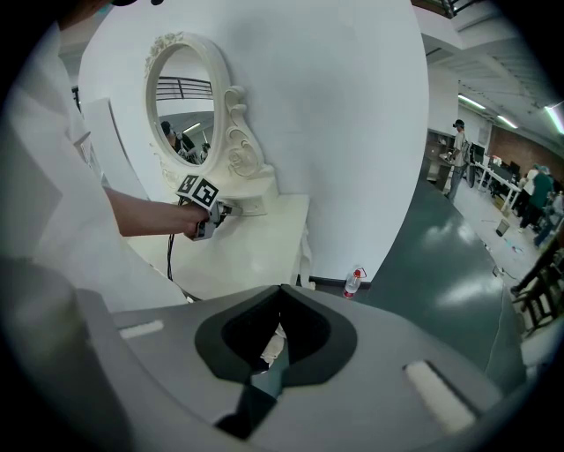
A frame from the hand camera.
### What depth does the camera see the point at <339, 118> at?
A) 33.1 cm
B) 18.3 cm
A

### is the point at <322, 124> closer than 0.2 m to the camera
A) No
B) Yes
A

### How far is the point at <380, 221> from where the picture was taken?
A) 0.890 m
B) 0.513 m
B

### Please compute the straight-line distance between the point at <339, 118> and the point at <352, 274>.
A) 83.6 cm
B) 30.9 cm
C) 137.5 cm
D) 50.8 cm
A

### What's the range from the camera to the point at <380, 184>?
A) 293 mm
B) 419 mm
B

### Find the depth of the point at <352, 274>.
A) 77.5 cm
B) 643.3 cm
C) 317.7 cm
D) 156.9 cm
A

